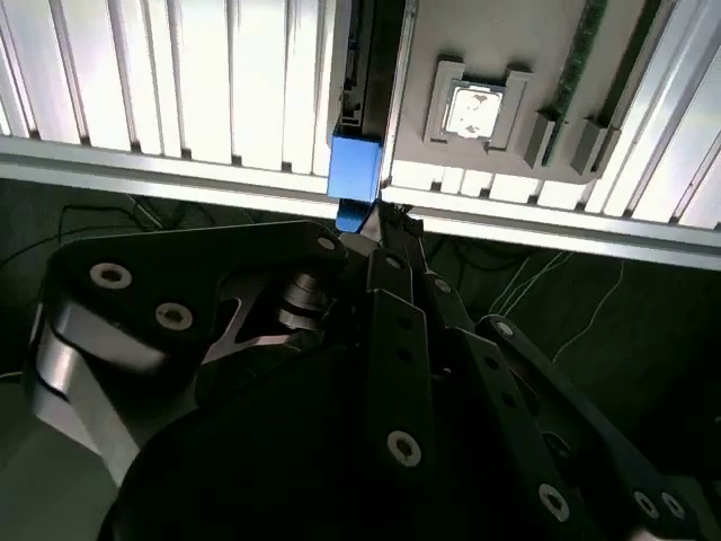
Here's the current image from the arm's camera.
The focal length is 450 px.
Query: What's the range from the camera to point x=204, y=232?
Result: Roughly 3.7 inches from the viewpoint.
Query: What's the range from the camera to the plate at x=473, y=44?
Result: Roughly 11.5 inches from the viewpoint.
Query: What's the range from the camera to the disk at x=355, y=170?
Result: Roughly 7.3 inches from the viewpoint.
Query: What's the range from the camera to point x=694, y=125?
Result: Roughly 12.7 inches from the viewpoint.
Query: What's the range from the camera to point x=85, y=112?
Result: Roughly 13.2 inches from the viewpoint.
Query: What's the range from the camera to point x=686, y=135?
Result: Roughly 12.8 inches from the viewpoint.
